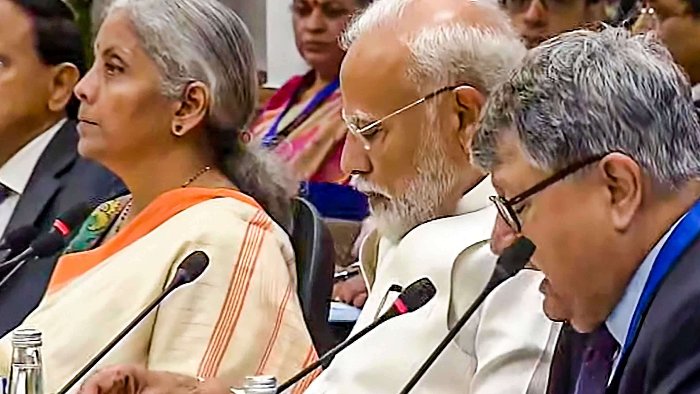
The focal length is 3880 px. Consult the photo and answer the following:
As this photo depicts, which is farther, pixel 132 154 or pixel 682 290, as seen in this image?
pixel 132 154

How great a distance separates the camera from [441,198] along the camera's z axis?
4.85 meters

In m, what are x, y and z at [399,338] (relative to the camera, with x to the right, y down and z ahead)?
(0.06, 0.17, 4.71)

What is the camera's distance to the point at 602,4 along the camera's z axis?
349 inches

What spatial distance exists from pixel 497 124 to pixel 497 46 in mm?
911

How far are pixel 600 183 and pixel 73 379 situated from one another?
1043 mm

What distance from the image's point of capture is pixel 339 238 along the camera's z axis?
8555mm

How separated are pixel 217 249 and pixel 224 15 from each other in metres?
0.70

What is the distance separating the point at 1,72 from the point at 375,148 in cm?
237

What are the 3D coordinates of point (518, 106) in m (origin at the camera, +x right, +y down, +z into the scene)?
(0.17, -0.09, 3.86)

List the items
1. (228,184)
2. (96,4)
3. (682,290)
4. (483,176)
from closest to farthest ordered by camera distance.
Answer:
(682,290) → (483,176) → (228,184) → (96,4)

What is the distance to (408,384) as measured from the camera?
4.00 meters

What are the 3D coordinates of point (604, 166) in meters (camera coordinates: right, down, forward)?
(0.25, -0.03, 3.78)

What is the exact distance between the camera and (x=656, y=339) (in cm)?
360

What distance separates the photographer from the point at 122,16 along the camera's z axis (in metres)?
6.11

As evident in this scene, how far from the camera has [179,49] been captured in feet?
19.8

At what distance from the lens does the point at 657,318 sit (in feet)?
11.9

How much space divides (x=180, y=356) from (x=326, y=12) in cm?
441

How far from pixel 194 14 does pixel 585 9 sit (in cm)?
290

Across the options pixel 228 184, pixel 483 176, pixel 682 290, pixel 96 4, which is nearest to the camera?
pixel 682 290

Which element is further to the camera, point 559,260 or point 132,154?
point 132,154

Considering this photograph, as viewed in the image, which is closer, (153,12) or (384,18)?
(384,18)

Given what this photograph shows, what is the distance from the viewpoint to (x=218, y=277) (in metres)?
5.47
